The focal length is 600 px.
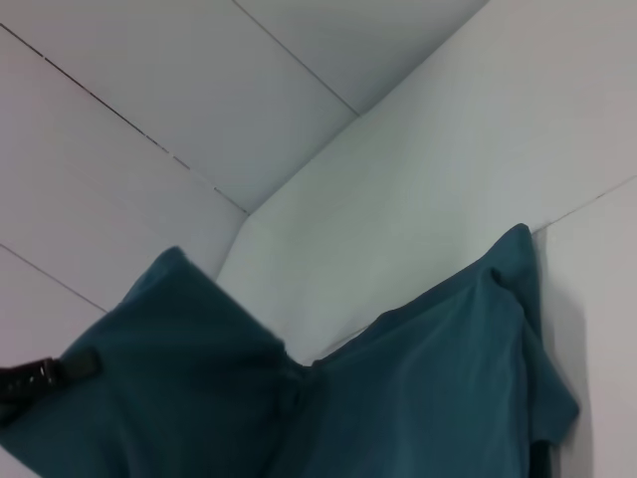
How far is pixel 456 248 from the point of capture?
0.537 meters

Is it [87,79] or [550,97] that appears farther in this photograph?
[87,79]

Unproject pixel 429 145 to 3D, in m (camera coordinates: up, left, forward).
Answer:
(0.118, -0.130, 0.745)

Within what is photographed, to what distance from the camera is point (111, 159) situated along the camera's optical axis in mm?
1221

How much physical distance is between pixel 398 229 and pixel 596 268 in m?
0.296

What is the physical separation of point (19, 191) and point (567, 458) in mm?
1038

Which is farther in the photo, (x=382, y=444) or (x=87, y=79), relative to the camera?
(x=87, y=79)

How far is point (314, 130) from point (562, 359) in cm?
86.7

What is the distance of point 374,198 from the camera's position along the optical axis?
787 millimetres

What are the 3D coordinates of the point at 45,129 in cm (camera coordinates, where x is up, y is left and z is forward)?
(21.2, 53.1, 115.8)

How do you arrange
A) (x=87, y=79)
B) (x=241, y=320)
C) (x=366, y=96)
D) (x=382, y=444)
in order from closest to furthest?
(x=382, y=444) < (x=241, y=320) < (x=366, y=96) < (x=87, y=79)

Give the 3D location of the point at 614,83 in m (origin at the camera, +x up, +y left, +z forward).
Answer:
(0.130, -0.238, 0.499)

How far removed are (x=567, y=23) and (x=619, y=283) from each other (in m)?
0.390

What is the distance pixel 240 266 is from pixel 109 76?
0.456 meters

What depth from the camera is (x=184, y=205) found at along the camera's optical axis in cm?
128.7

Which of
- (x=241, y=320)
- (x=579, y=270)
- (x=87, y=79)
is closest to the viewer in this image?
(x=579, y=270)

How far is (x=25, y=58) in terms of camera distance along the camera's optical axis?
46.72 inches

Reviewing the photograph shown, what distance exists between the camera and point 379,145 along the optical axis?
909 mm

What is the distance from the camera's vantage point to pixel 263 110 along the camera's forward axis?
1159mm

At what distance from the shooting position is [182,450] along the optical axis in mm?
486

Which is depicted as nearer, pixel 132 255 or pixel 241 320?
pixel 241 320

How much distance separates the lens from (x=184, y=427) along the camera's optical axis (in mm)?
493

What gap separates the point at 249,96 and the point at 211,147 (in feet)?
0.562
